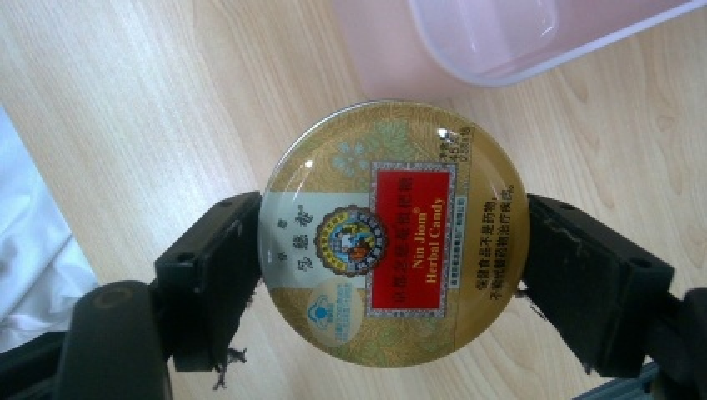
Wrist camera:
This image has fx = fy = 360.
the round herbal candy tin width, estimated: 6.3 centimeters
